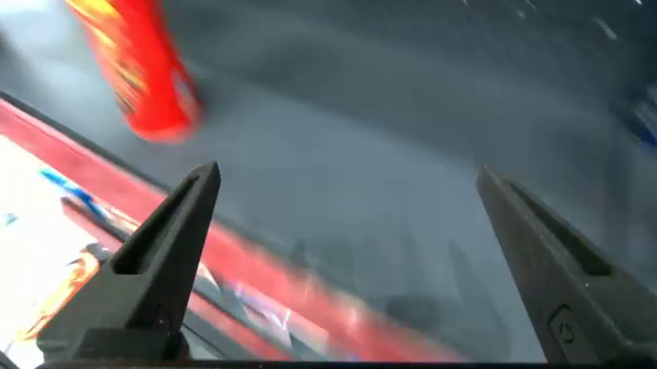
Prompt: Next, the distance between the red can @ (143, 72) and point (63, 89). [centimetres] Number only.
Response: 17.5

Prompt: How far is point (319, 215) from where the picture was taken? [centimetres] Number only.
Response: 26.1

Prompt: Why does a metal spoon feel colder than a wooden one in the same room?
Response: Metal conducts heat away from your hand faster than wood does.

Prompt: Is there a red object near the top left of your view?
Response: Yes, there is.

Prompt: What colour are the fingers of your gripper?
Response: The fingers of my gripper are black.

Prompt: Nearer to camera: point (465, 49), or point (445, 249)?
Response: point (445, 249)

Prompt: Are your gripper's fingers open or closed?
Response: My gripper's fingers are open, with a wide gap between them.

